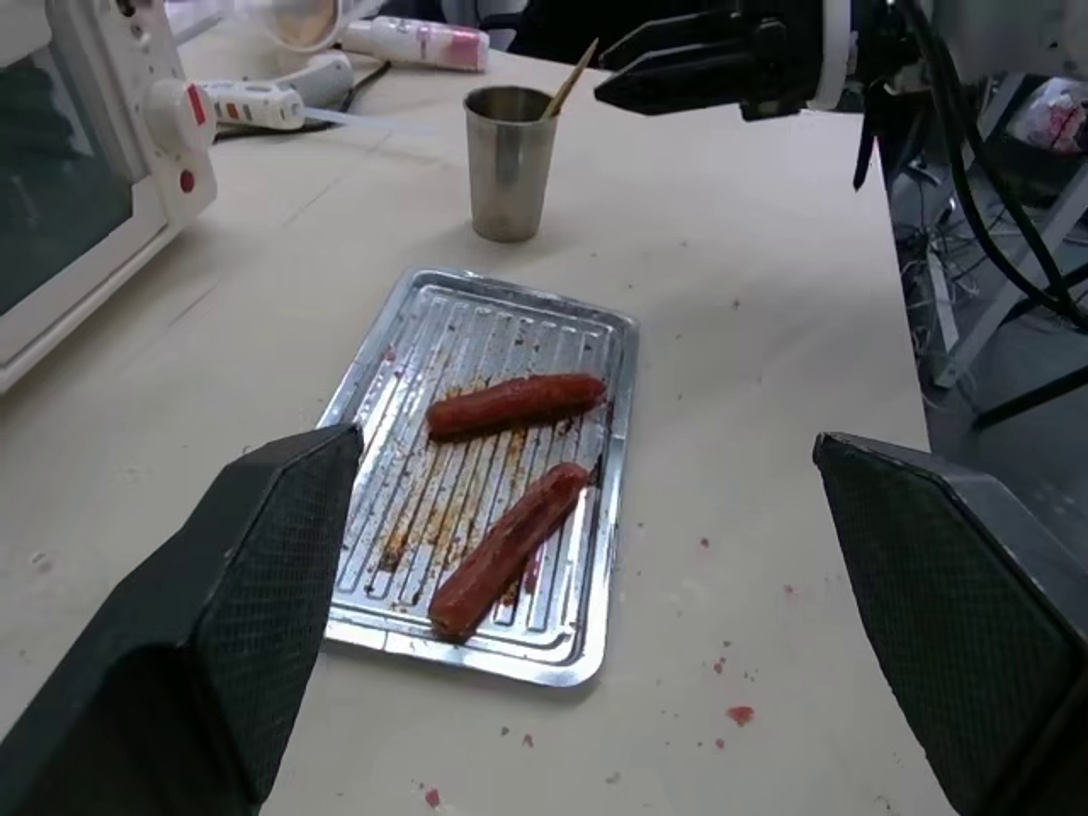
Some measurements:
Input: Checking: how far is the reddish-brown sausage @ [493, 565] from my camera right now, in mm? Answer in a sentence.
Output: In this image, the depth of the reddish-brown sausage @ [493, 565] is roughly 258 mm.
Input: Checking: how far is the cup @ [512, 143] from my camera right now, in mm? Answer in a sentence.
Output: In this image, the depth of the cup @ [512, 143] is roughly 400 mm.
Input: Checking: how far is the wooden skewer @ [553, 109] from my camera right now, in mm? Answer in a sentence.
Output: In this image, the depth of the wooden skewer @ [553, 109] is roughly 397 mm.
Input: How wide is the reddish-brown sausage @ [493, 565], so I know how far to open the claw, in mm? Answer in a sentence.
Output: To grasp the reddish-brown sausage @ [493, 565], the gripper must open about 19 mm.
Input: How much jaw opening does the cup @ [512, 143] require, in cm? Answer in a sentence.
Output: The physical width of the cup @ [512, 143] comes out to 5.1 cm.
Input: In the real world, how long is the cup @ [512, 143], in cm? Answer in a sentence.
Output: The overall length of the cup @ [512, 143] works out to 9.8 cm.
